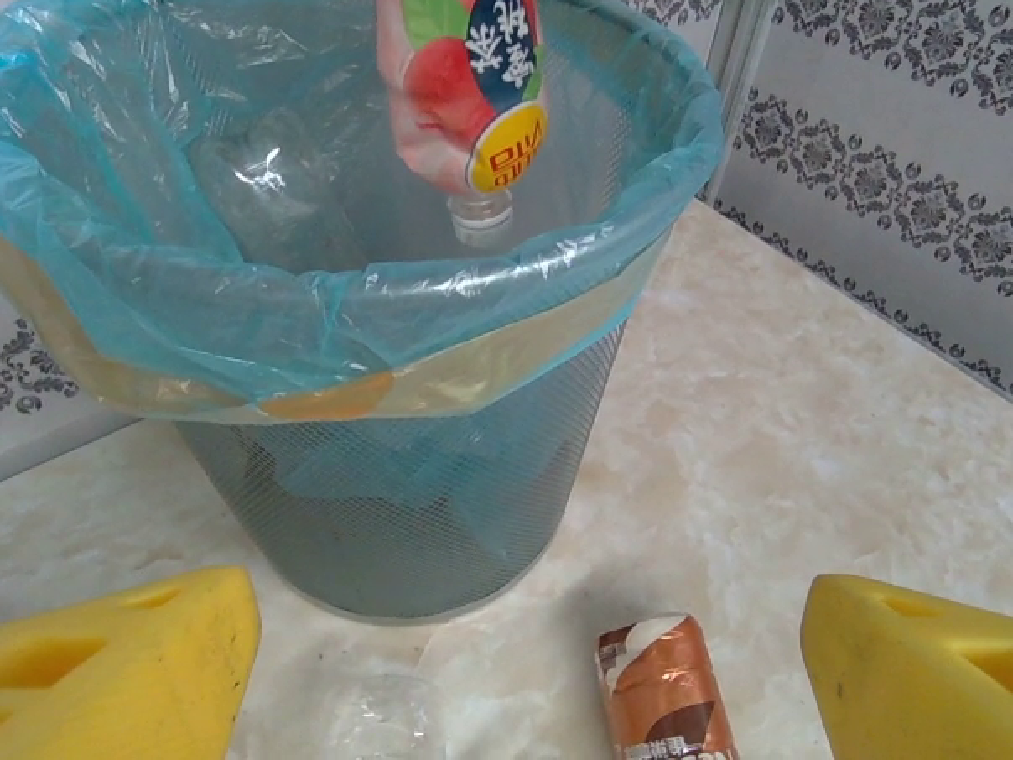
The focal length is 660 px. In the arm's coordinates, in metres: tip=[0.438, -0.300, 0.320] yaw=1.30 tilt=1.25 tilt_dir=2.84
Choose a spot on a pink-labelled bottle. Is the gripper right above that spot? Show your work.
Pink-labelled bottle: pixel (467, 72)
Spot straight below the gripper: below the picture
Offset right in the picture: about -0.024 m
Offset up in the picture: about 0.204 m
Picture right, in the arm's axes = (cos(yaw), sin(yaw)) = (cos(1.30), sin(1.30)) = (0.267, 0.964)
Picture up, in the arm's axes = (-sin(yaw), cos(yaw)) = (-0.964, 0.267)
Move = offset right * picture right + offset up * picture up = -0.024 * (0.267, 0.964) + 0.204 * (-0.964, 0.267) = (-0.203, 0.031) m
New position = tip + move = (0.438, -0.300) + (-0.203, 0.031) = (0.235, -0.269) m
Length of the move = sqrt((-0.203)^2 + 0.031^2) = 0.205 m
Lined up (within 0.02 m)? 0.205 >= 0.02, so no
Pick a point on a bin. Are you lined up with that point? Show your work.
Bin: pixel (505, 282)
Spot straight below the gripper: below the picture
Offset right in the picture: about -0.005 m
Offset up in the picture: about 0.097 m
Picture right, in the arm's axes = (cos(yaw), sin(yaw)) = (cos(1.30), sin(1.30)) = (0.267, 0.964)
Picture up, in the arm's axes = (-sin(yaw), cos(yaw)) = (-0.964, 0.267)
Move = offset right * picture right + offset up * picture up = -0.005 * (0.267, 0.964) + 0.097 * (-0.964, 0.267) = (-0.095, 0.021) m
New position = tip + move = (0.438, -0.300) + (-0.095, 0.021) = (0.343, -0.279) m
Length of the move = sqrt((-0.095)^2 + 0.021^2) = 0.097 m
Lined up (within 0.02 m)? 0.097 >= 0.02, so no
